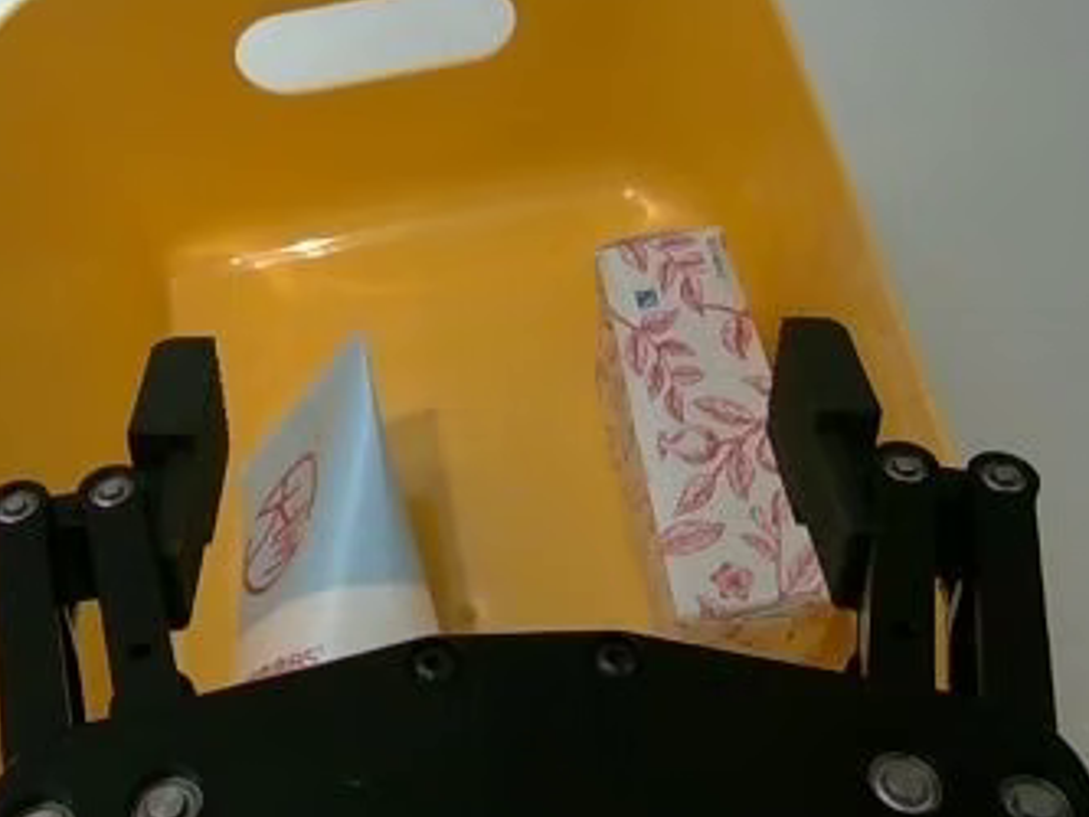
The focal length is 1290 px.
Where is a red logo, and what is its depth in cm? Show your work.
Location: (289, 504)
Endpoints: (259, 592), (304, 456)
Span in pixels = sqrt((304 - 259)^2 + (592 - 456)^2) = 143 px
True span ≈ 3.6 cm
Distance from the camera = focal length * true span / span in pixels = 1290 * 3.6 / 143 = 32.5 cm
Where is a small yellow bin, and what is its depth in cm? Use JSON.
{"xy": [145, 194], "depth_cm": 40.7}
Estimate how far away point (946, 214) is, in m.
0.40
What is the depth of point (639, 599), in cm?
34.3
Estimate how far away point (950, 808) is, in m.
0.10
